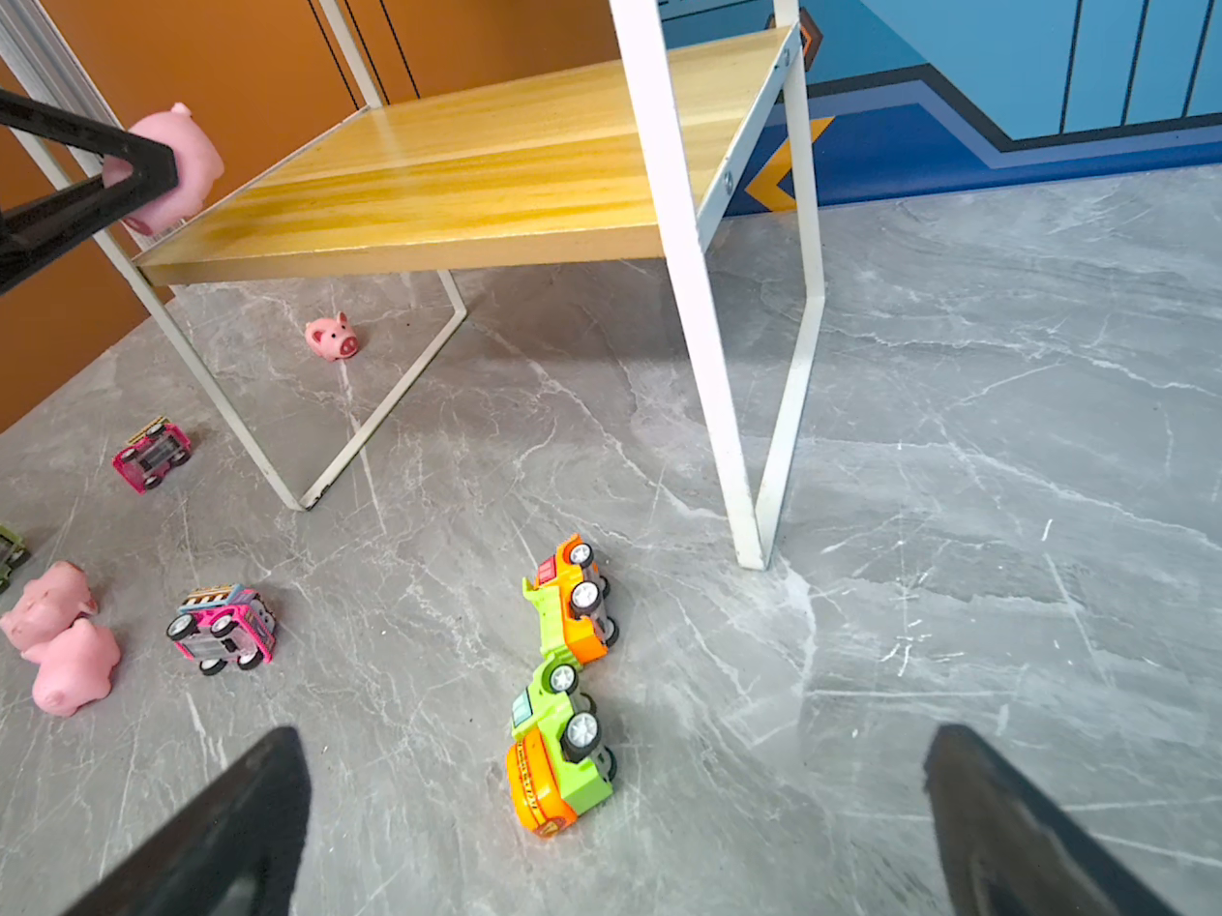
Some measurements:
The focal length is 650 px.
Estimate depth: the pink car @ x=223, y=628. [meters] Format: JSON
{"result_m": 0.311}
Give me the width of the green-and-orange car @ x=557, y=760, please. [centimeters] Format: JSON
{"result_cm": 3.8}
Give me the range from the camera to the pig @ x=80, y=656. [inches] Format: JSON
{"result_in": 13.1}
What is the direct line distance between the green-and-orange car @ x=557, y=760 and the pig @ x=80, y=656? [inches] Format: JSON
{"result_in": 10.7}
